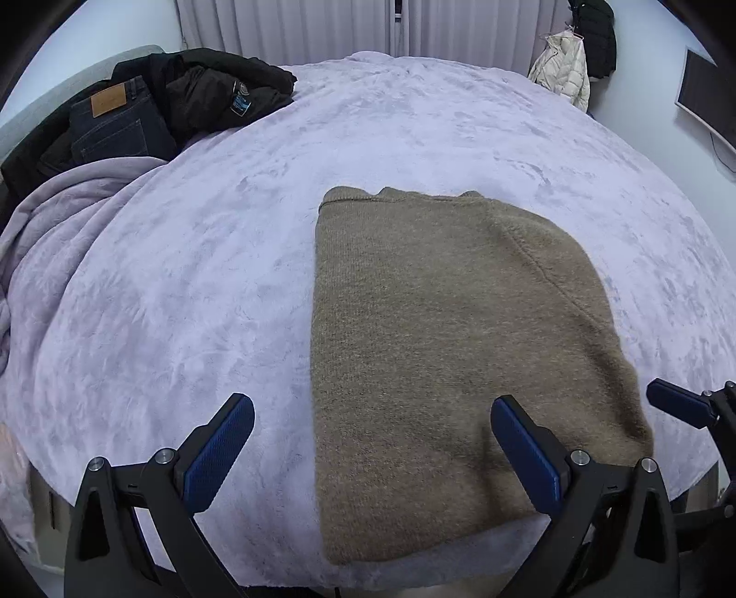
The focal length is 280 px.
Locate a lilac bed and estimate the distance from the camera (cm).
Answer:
(207, 276), 23.1 cm

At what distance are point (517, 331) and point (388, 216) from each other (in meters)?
0.14

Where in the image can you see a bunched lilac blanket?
(55, 230)

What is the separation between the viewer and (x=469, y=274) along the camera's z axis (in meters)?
0.17

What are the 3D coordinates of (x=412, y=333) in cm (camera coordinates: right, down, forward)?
(2.2, 1.0, 14.6)

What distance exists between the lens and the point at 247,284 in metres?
0.22

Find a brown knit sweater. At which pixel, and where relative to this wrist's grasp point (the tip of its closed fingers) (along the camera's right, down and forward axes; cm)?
[441,350], offset (3.6, -1.6, 0.9)

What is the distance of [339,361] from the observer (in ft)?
0.46

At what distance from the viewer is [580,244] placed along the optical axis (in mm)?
239

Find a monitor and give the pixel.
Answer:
[709,101]

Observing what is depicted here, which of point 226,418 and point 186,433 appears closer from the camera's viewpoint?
point 226,418

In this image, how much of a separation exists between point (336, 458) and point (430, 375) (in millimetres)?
59

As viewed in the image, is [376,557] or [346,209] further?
[346,209]

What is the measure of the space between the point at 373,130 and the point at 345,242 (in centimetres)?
32.3

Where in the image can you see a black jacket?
(175, 106)

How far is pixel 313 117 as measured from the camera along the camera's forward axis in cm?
45.4

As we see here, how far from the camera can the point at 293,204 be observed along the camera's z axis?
0.947 feet

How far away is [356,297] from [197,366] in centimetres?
12.9

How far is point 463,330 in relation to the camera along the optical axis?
0.15 meters

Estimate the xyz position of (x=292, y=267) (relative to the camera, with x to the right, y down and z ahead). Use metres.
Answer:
(-0.065, -0.039, 0.231)

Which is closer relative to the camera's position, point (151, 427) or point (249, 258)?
point (151, 427)

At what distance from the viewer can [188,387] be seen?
168 millimetres
